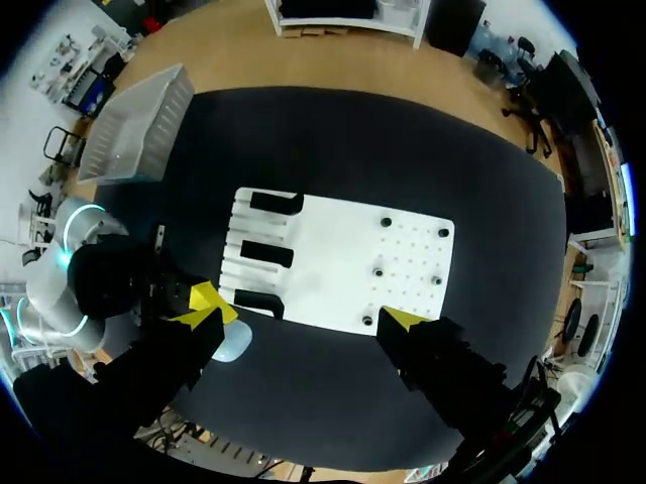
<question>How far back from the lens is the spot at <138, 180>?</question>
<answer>11.7 in</answer>
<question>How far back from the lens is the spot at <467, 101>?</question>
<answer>36.7 in</answer>
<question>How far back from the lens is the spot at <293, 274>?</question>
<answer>10.2 in</answer>
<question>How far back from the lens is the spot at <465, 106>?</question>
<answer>36.8 in</answer>
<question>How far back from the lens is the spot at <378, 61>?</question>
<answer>41.4 in</answer>
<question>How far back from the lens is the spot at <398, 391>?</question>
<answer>8.9 in</answer>
